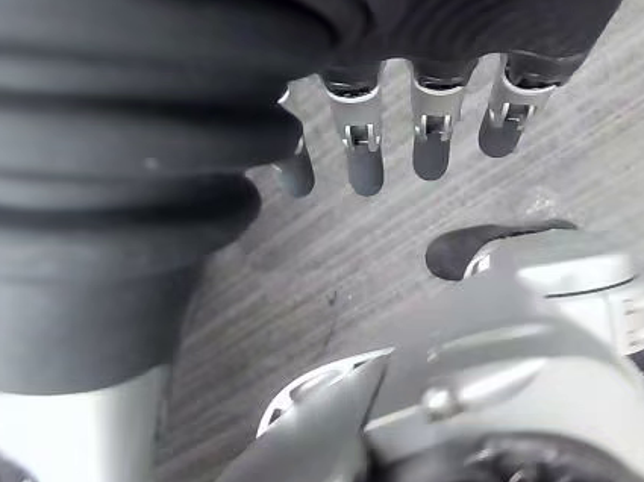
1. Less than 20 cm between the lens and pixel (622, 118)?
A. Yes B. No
B
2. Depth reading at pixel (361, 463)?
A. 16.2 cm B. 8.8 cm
B
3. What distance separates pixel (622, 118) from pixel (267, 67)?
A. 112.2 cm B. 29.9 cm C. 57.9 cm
C
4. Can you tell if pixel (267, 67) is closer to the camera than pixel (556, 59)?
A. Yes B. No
A
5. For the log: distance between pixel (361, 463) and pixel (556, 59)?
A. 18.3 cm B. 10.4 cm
B
